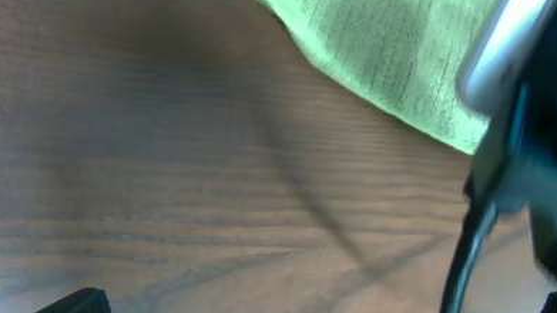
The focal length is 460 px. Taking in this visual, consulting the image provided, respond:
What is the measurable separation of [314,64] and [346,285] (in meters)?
0.13

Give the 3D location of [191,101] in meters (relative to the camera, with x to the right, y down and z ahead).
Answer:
(-0.044, -0.028, 0.241)

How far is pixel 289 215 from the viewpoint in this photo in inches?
9.94

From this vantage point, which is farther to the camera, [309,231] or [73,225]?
[309,231]

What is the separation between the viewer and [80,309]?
0.289ft

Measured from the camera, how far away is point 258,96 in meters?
0.26

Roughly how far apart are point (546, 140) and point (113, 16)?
0.21 metres

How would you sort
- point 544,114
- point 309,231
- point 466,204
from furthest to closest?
point 466,204
point 309,231
point 544,114

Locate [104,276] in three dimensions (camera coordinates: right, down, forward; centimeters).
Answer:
(-7.6, 5.3, 21.3)

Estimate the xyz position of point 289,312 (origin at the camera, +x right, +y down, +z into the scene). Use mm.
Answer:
(7, 82, 244)

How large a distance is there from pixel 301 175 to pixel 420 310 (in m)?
0.11

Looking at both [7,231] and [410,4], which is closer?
[7,231]

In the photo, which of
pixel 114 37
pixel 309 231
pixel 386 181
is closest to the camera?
pixel 114 37

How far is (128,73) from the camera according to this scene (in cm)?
23.1

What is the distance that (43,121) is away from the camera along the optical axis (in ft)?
0.70

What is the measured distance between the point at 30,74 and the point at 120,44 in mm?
41

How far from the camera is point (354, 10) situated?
0.29m

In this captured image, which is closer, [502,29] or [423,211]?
[502,29]

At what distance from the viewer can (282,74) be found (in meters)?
0.27

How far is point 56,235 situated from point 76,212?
0.040 ft

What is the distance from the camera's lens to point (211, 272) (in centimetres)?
23.2

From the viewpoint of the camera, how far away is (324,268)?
10.07 inches
